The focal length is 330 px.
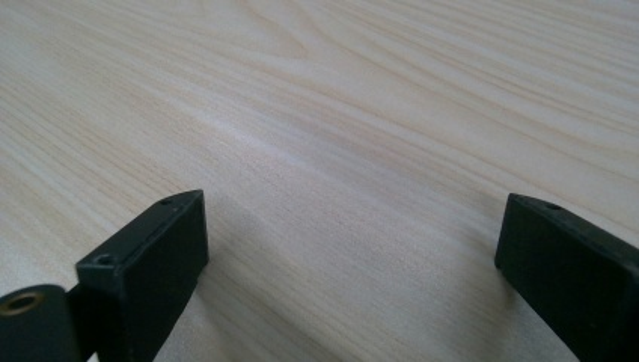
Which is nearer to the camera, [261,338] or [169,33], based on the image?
[261,338]

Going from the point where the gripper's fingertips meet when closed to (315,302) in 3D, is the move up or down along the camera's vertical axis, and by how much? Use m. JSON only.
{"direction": "down", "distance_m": 0.027}

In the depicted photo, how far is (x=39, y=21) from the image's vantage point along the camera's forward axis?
0.500 feet

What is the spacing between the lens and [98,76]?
0.447 feet

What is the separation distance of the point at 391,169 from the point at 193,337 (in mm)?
81

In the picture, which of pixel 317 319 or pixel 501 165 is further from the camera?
pixel 501 165

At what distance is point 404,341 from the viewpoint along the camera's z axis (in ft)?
0.296

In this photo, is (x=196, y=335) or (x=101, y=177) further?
(x=101, y=177)

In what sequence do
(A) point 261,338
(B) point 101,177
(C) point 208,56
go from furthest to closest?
1. (C) point 208,56
2. (B) point 101,177
3. (A) point 261,338

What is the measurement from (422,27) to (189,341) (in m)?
0.154

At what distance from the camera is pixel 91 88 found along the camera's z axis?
0.437 feet

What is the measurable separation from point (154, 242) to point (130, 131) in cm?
7.9

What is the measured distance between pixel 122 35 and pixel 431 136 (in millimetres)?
143

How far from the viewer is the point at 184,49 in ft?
0.471

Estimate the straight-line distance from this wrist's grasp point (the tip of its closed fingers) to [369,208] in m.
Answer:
0.009

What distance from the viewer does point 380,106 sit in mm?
128

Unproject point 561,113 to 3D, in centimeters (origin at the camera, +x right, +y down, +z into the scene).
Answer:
(9.5, -2.7, 12.6)

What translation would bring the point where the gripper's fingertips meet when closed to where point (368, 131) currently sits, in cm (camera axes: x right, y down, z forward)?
(1.0, -2.7, 1.0)

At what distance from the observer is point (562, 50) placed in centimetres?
14.3

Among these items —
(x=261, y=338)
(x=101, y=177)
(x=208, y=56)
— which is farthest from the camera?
(x=208, y=56)

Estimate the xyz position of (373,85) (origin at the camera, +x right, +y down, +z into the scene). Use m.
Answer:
(0.022, -0.040, 0.134)

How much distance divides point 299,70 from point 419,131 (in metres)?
0.056

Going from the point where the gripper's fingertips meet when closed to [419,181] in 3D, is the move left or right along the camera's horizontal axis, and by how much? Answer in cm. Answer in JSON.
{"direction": "right", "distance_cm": 2.6}

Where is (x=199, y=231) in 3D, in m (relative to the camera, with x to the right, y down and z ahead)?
(-0.030, 0.012, 0.081)

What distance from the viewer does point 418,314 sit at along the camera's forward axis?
93mm

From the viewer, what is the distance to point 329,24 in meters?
0.151

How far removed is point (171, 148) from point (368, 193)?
0.073 m
